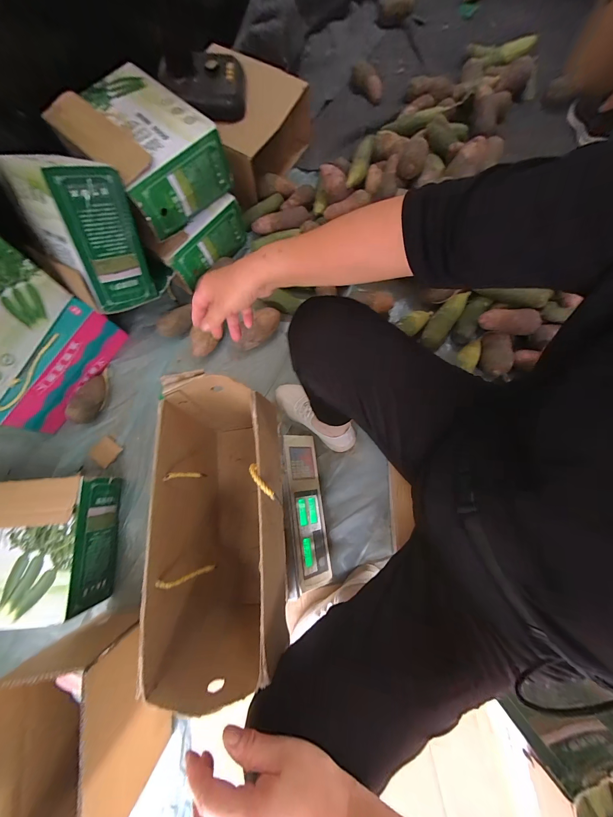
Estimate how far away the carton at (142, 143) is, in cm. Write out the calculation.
Endpoints: (93, 84), (208, 206)
Actual span ≈ 41.5 cm
Apparent span = √((208 − 93)² + (206 − 84)²) = 168 px
Focal length ≈ 290 px
Depth = focal length × actual span / apparent span = 290 × 41.5 / 168 = 71.6 cm
